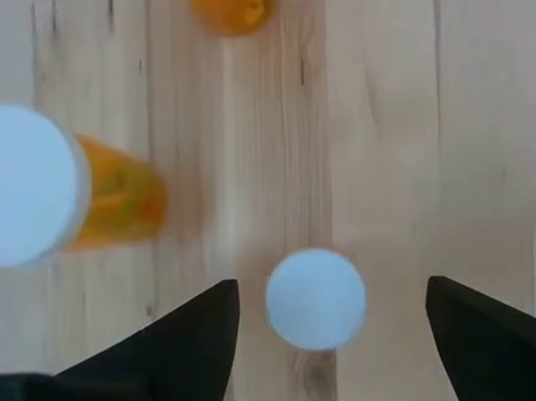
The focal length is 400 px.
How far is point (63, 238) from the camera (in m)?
0.11
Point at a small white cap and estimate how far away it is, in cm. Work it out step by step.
Pixel: (316, 302)
Opposite edges: (315, 249), (315, 349)
Span in the image = 349 - 249 = 100 px
Actual span: about 2.6 cm
Distance = focal length * actual span / span in the image = 400 * 2.6 / 100 = 10.4 cm
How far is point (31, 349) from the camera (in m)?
0.18
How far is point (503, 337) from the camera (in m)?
0.07
